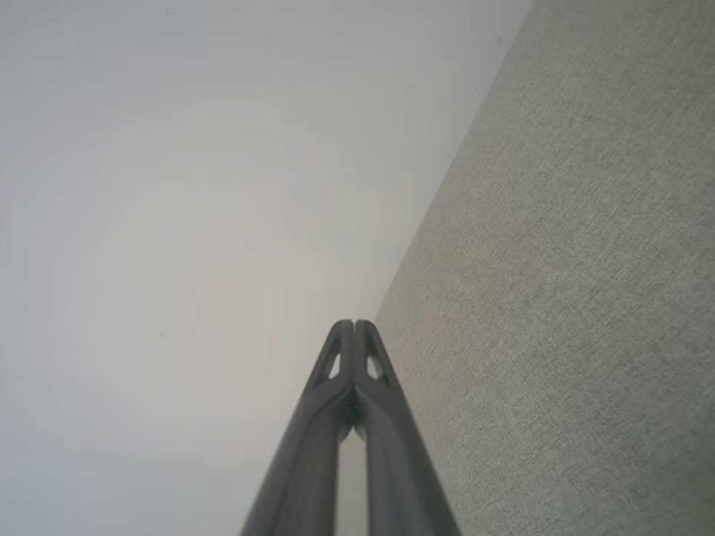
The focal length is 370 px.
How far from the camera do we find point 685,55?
0.524ft

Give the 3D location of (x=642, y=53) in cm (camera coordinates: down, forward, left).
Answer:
(-10.9, 18.4, -14.4)

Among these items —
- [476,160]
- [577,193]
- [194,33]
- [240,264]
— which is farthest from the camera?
[240,264]

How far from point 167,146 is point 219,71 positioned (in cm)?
12.4

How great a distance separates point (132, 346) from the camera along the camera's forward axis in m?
0.625

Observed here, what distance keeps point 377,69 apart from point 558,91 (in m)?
0.318

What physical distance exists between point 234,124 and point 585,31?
0.420 meters

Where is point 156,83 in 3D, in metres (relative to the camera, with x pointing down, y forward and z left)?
(-0.240, 0.461, 0.262)

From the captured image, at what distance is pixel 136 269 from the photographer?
22.13 inches

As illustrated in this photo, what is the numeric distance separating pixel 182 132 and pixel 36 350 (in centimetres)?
45.1

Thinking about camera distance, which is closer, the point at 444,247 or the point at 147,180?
the point at 444,247

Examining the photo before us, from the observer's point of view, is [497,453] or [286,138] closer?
[497,453]

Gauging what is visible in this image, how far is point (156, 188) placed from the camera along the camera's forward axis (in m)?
0.515

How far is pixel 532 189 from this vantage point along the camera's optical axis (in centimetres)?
23.8

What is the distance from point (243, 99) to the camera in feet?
1.610

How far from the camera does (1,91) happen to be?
42.3 cm

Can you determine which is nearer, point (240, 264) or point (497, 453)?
point (497, 453)

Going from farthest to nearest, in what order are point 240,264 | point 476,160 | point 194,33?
point 240,264 > point 194,33 > point 476,160

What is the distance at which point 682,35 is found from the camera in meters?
0.163

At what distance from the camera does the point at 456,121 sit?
543 millimetres

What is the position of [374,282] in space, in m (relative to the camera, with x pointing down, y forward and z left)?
(0.025, 0.648, -0.027)

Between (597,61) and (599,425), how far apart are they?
20.0 cm

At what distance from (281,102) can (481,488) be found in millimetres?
491
